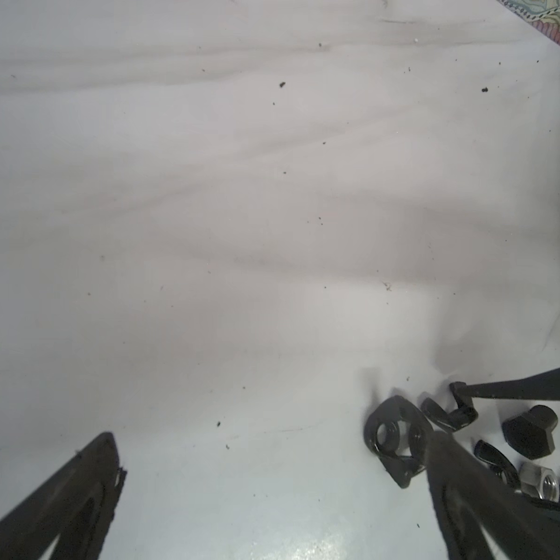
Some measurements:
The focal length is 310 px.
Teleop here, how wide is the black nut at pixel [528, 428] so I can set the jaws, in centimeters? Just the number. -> 3.4
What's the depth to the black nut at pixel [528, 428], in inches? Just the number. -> 8.0
